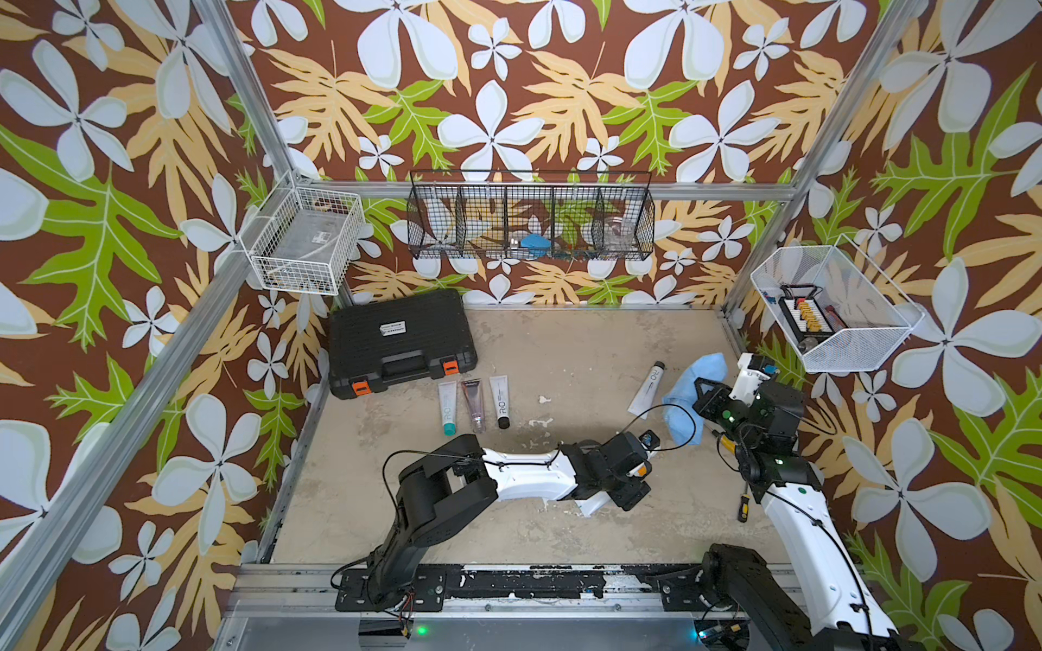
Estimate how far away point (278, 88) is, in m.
0.80
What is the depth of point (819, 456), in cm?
89.7
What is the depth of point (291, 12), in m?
0.70
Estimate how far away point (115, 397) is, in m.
0.53
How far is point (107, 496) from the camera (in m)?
0.49
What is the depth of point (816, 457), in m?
0.91
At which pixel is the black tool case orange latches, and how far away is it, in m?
(377, 345), 1.059 m
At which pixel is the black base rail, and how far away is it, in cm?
(681, 587), 75.7 cm
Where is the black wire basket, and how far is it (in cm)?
(461, 216), 99.2 cm
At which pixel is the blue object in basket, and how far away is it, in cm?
(537, 244), 96.4 cm
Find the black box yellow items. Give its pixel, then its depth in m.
(799, 303), 0.863 m
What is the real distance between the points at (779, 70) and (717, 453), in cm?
74.8
